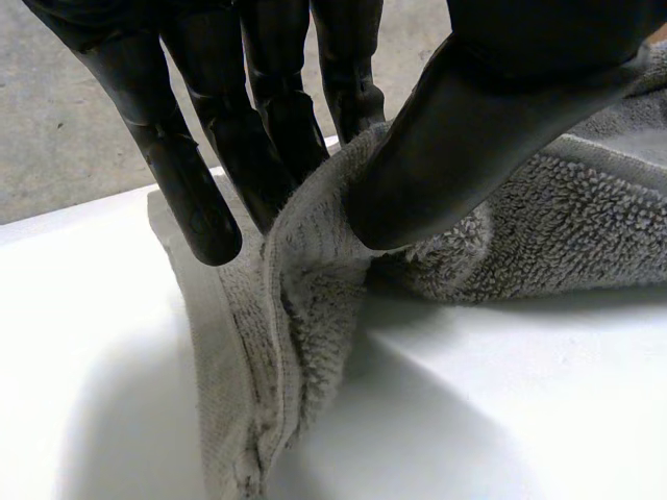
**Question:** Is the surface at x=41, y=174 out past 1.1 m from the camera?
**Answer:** No.

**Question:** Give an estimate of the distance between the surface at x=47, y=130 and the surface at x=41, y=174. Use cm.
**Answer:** approx 5.5 cm

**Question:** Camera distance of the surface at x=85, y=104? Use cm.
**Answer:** 52.0 cm from the camera.

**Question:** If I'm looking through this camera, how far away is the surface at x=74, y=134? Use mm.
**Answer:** Around 522 mm.

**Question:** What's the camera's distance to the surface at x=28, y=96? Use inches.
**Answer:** Estimated at 19.2 in.

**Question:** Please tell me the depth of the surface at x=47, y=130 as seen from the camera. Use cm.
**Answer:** Depth: 50.6 cm.

